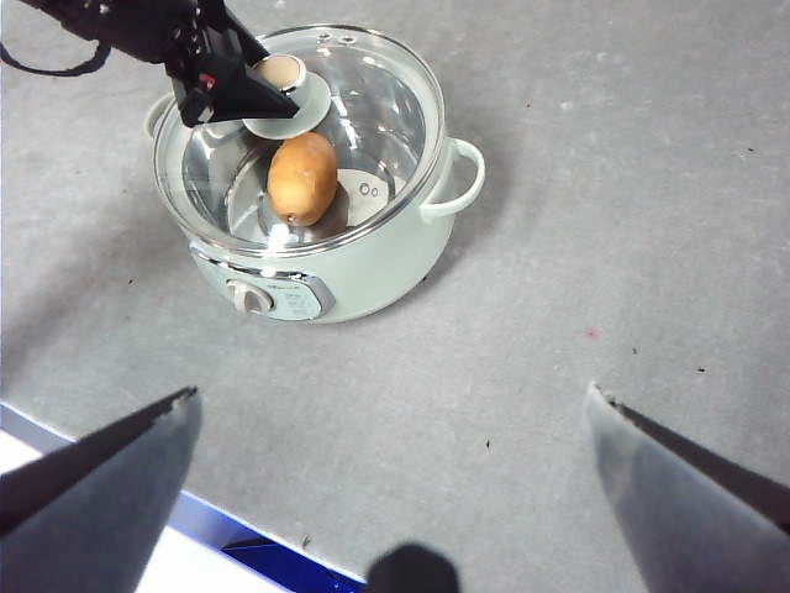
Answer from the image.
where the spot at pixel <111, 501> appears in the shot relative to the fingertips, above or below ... below
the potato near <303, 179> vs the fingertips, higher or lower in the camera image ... higher
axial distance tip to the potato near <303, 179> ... 0.353 meters
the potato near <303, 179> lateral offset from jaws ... 0.084 meters to the left
